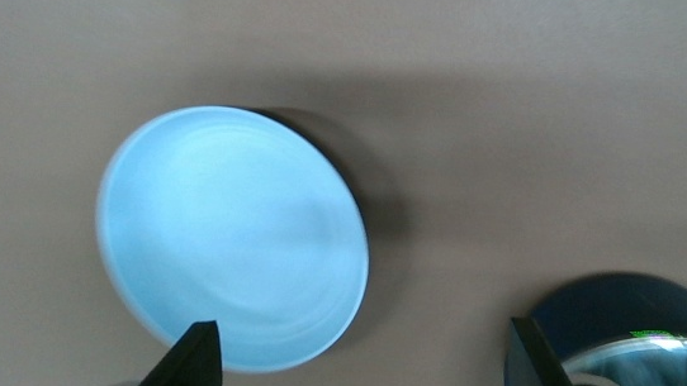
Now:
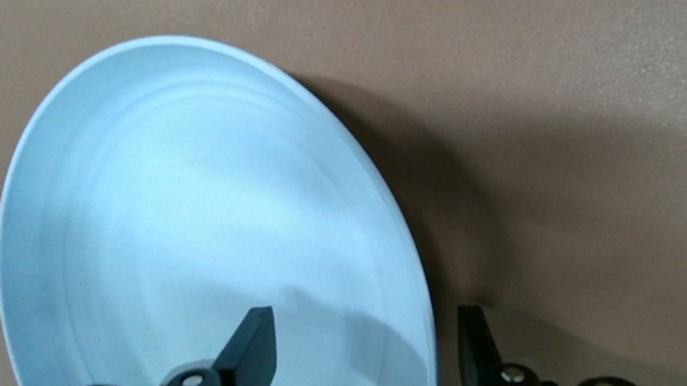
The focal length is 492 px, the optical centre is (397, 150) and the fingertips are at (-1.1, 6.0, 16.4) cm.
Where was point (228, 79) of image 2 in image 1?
[232, 120]
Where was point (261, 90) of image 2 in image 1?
[255, 125]
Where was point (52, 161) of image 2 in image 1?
[124, 203]
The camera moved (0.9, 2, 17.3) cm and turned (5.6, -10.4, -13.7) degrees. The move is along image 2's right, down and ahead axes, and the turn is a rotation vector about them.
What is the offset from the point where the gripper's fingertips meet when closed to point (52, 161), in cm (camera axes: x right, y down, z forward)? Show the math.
Match in image 1: (124, 203)
Lens distortion: small
Corrected for the turn = (124, 203) rotated by (-5.6, 10.4, 13.7) degrees = (219, 194)
Disparity in x = 219 - 52 = 167 px
Pixels from centre = 219 - 397 = -178 px
Depth = (focal length * move right - pixels from centre * move ahead) / disparity = (492 * 0.9 - (-178) * 17.3) / 167 = (442.8 - (-3079.4)) / 167 = 3522.2 / 167 = 21.1 cm
Right of the camera: about -15.0 cm
Down from the camera: about 0.5 cm
From the fingertips = (right, down, depth) - fingertips = (-15.0, 0.5, 21.1) - (-1.1, 6.0, 16.4) = (-13.9, -5.5, 4.7) cm
If I closed now, would that point be between the fingertips? no
